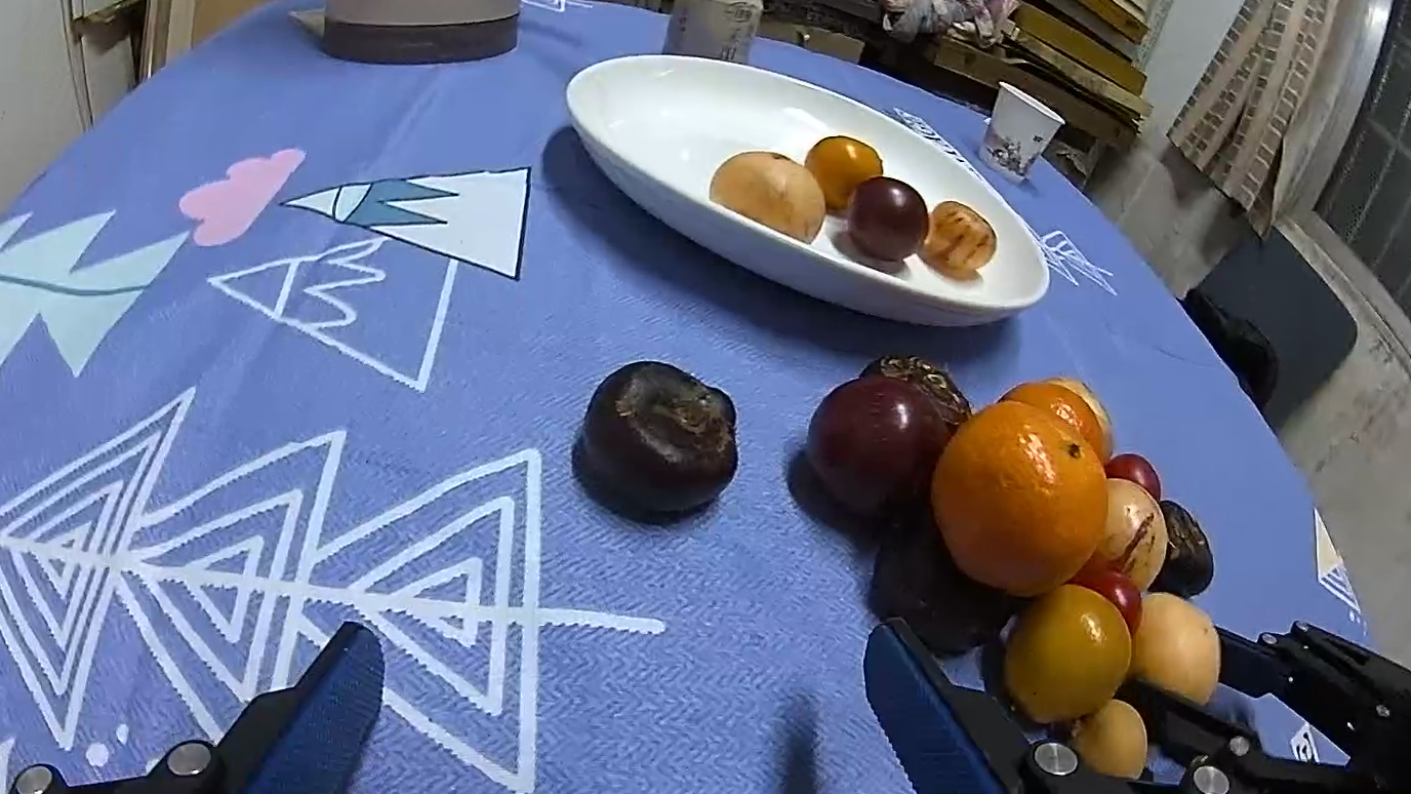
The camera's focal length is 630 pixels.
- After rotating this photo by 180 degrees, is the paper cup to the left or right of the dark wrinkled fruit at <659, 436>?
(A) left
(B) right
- (A) left
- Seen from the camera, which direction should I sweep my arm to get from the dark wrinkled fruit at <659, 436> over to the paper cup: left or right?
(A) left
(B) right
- (B) right
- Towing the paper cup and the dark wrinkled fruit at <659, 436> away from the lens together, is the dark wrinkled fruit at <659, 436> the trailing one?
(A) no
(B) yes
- (B) yes
